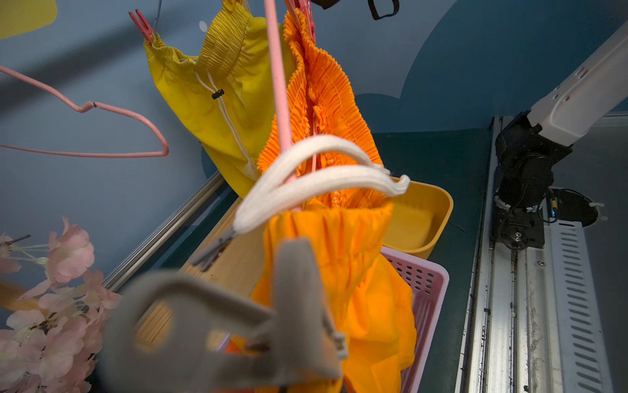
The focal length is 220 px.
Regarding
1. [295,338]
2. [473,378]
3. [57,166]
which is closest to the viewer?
[295,338]

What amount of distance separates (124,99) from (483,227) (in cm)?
80.1

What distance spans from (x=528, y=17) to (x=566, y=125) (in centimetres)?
35.3

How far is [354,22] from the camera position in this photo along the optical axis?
23.57 inches

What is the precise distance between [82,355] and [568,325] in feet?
1.961

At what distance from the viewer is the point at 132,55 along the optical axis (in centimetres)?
49.4

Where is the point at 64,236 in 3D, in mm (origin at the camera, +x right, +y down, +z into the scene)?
(-206, 17, 184)

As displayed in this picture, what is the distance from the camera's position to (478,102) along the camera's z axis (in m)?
0.591

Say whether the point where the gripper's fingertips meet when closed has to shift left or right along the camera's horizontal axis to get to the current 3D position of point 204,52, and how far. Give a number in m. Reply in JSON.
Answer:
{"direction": "left", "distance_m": 0.165}

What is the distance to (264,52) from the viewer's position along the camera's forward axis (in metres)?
0.322

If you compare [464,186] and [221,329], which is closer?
[221,329]

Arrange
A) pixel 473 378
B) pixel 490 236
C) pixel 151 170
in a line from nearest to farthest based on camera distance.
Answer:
pixel 473 378
pixel 490 236
pixel 151 170

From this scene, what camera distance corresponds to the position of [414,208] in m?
0.482

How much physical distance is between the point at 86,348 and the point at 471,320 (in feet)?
1.628

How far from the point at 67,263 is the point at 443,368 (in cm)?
44.2

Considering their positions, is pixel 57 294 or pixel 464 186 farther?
pixel 464 186

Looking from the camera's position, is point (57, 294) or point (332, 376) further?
point (57, 294)

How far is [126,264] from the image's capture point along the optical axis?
52.9cm

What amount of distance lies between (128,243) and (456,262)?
74.3cm

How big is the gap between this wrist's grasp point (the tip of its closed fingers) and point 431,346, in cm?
32.3

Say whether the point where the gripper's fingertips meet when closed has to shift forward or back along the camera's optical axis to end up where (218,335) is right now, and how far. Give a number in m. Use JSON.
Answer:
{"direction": "back", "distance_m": 0.022}

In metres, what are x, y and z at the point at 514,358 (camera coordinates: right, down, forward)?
(0.273, 0.180, 0.291)

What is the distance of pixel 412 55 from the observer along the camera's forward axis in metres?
0.590

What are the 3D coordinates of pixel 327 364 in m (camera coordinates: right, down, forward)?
(0.005, 0.043, 0.067)

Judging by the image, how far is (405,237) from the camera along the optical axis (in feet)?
1.466

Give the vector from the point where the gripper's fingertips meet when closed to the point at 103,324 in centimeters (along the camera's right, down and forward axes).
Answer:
(-23.0, 6.4, 14.8)

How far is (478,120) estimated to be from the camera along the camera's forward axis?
620 mm
